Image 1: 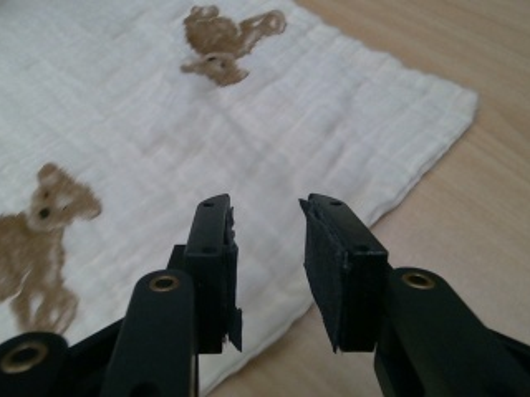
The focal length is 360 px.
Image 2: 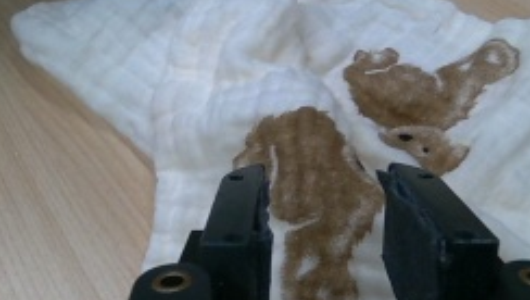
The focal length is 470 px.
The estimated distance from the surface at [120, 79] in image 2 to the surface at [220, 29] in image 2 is 5 centimetres.
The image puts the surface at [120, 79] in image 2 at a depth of 20 centimetres.
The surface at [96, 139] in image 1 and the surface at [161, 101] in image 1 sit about 4 centimetres from each other.
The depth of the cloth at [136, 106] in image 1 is 19 centimetres.
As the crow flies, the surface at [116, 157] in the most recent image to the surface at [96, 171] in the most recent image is 1 centimetre.
